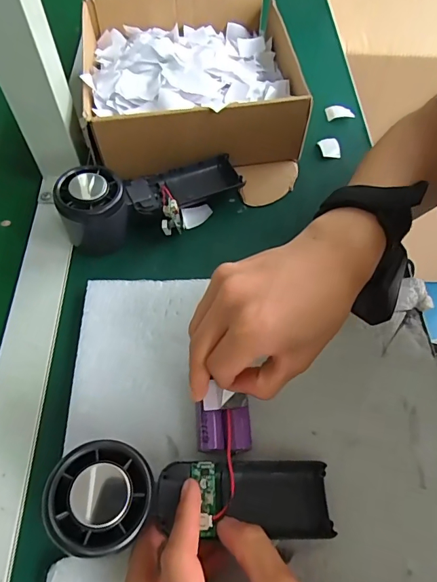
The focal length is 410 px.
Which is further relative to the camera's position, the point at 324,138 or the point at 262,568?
the point at 324,138

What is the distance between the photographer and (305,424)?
0.948ft

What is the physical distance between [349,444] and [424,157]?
0.223m

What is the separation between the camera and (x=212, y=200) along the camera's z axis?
1.284ft

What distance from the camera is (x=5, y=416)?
29.2 centimetres

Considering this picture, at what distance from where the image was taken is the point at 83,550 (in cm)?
20.0

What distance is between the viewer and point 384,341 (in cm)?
32.0

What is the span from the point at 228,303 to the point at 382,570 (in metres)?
0.188

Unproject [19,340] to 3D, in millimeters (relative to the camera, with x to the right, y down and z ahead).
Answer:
(-156, 39, 323)

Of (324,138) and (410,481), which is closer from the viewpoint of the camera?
(410,481)

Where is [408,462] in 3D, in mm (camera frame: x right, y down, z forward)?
(127, 115, 275)

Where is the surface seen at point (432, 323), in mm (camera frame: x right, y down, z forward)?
(643, 99, 1236)

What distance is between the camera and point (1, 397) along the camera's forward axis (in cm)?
30.0

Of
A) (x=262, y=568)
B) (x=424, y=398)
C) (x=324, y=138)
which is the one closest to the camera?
(x=262, y=568)

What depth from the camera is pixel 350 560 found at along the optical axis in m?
0.251

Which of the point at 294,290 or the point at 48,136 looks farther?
the point at 48,136

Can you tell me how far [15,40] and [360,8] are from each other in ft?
2.265

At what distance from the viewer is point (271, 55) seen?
45.6 centimetres

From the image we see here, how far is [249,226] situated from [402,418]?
0.207m

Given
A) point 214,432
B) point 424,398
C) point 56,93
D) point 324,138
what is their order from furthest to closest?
point 324,138
point 56,93
point 424,398
point 214,432

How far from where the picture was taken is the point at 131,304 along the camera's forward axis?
32.9cm

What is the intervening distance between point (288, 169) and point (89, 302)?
0.236 m

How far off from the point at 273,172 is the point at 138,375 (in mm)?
245
